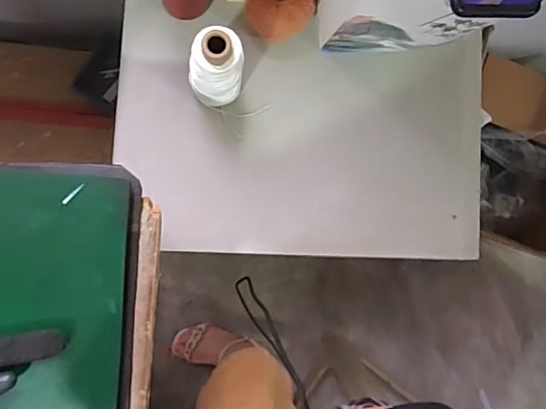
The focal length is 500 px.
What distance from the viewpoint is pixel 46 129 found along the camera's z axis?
1.075 meters

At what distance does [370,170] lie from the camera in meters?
0.678

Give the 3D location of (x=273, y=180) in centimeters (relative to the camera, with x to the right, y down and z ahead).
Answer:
(0.1, -3.5, 66.2)

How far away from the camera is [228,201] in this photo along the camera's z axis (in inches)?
26.14

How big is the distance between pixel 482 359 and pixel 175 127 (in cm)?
121.0

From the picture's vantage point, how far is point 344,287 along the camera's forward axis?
4.268 feet

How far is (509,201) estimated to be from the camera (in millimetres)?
1240

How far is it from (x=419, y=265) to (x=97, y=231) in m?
1.059

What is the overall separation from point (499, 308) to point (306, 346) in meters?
0.582

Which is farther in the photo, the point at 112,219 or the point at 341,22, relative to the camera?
the point at 341,22

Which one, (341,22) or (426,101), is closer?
(341,22)

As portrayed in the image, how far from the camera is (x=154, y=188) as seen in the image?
0.656m

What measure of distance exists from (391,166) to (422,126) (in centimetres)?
7.2

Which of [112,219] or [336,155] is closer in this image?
[112,219]

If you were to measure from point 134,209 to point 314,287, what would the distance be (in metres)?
0.885

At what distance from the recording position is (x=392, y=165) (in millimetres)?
681

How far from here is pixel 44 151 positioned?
3.560ft

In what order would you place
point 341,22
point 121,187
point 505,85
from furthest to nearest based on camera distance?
point 505,85
point 341,22
point 121,187

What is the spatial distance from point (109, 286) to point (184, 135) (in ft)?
0.821

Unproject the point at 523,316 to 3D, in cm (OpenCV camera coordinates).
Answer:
(73.4, 32.2, 147.7)

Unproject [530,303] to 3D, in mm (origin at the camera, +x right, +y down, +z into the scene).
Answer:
(758, 287, 1483)

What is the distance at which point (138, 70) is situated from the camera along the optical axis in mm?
645

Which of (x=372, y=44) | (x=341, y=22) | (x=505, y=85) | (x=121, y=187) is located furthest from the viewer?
(x=505, y=85)
